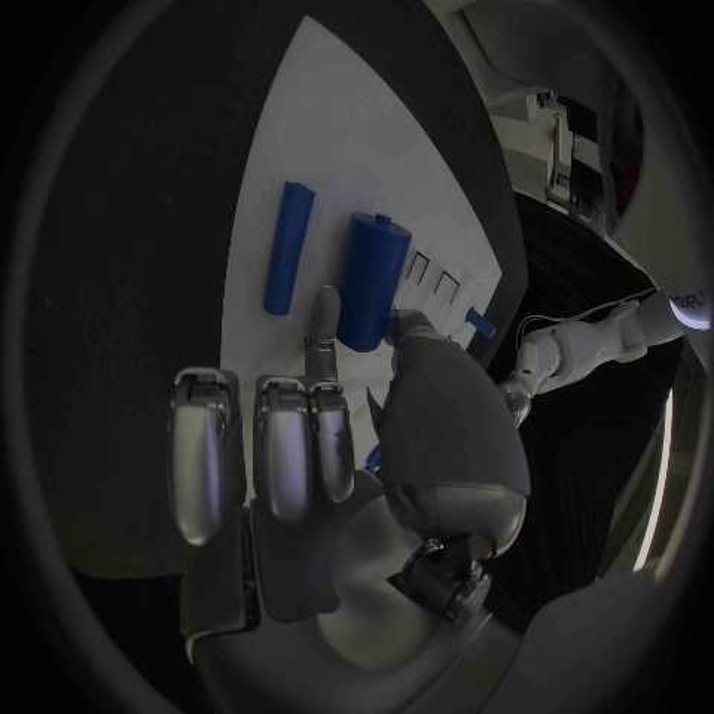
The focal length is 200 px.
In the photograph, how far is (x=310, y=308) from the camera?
0.129 m

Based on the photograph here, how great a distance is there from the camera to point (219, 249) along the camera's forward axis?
0.081m

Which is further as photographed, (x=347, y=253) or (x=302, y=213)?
(x=347, y=253)

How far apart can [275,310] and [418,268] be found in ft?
0.365

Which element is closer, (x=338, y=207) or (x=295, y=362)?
(x=338, y=207)

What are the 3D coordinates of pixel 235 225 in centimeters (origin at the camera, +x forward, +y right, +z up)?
(8.0, -5.6, 5.1)

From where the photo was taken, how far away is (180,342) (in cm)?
8.7

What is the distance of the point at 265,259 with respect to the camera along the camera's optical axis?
9.7cm

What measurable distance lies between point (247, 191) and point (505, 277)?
422 millimetres

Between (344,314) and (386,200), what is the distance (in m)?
0.069

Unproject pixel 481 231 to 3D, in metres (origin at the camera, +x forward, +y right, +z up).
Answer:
(0.198, 0.159, 0.123)

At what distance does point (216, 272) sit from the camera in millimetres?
85

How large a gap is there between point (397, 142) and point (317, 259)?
3.32 inches

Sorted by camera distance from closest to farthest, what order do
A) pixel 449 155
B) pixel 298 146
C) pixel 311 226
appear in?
pixel 298 146, pixel 311 226, pixel 449 155

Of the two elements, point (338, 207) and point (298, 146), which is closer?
point (298, 146)

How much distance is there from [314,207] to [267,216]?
2.7 cm

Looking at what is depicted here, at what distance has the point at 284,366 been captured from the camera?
0.452 feet

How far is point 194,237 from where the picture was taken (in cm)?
7.1

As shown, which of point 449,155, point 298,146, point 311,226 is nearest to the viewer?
point 298,146

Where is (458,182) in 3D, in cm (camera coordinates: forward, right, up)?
(14.5, 10.0, 13.1)

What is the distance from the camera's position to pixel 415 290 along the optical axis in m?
0.156

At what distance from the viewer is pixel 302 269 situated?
0.371 feet

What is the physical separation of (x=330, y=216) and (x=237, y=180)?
0.178 feet
